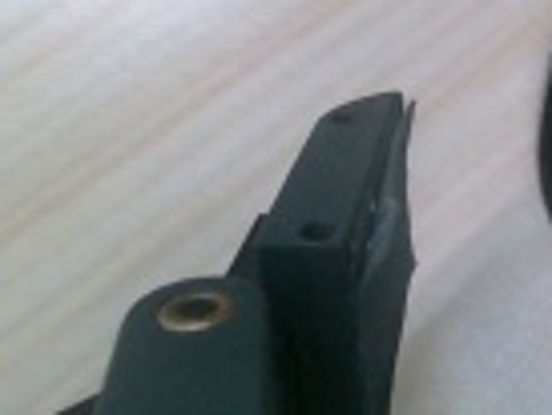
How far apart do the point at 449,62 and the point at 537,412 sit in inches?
2.45

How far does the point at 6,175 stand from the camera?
0.158 meters

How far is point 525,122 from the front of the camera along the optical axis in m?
0.141

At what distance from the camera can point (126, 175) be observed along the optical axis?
153 mm

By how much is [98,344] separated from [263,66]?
0.175ft

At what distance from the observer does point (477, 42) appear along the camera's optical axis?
0.151 metres

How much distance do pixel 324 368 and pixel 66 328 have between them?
0.074 metres

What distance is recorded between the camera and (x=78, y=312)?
14.3 cm

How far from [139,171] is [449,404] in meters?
0.064

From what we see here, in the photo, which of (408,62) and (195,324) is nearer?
(195,324)

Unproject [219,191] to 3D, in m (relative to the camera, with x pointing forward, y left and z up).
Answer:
(0.148, 0.008, 0.003)

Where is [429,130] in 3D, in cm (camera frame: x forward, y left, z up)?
(14.5, -2.6, 1.3)

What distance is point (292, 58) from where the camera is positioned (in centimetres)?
15.8

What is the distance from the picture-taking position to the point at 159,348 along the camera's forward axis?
0.233ft

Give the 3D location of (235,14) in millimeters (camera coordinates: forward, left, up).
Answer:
(165, 7, 36)

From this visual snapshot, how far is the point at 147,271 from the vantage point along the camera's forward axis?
0.144 metres

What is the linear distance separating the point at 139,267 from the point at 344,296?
7.5cm

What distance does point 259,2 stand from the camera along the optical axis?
166 mm
